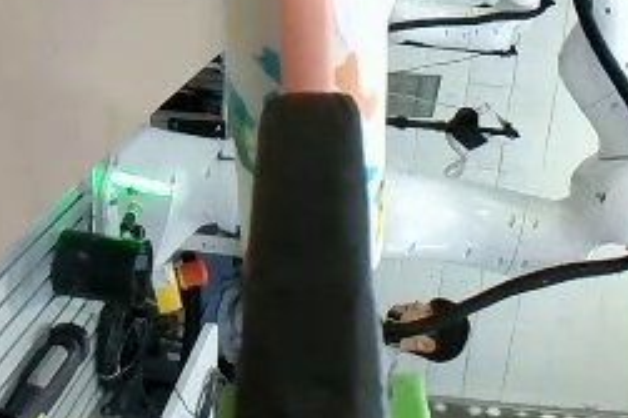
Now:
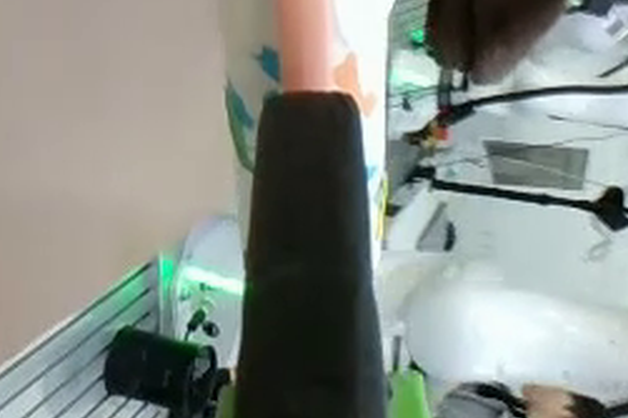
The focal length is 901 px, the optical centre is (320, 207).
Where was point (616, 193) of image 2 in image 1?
[469, 114]
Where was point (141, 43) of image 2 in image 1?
out of view
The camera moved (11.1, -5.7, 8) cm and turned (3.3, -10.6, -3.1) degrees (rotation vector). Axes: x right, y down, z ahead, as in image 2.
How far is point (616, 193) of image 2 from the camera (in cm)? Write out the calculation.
Match in image 1: (469, 114)
Lens distortion: too large to triangulate
Estimated depth ≈ 253.9 cm
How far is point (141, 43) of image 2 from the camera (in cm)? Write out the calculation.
Match in image 1: out of view, so can't triangulate
Estimated depth ≈ 61.4 cm
